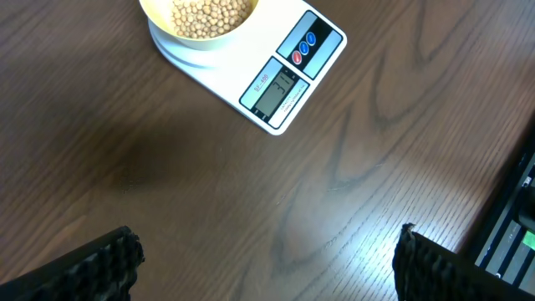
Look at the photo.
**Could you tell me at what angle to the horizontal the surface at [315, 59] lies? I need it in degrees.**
7

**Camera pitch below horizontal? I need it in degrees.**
83

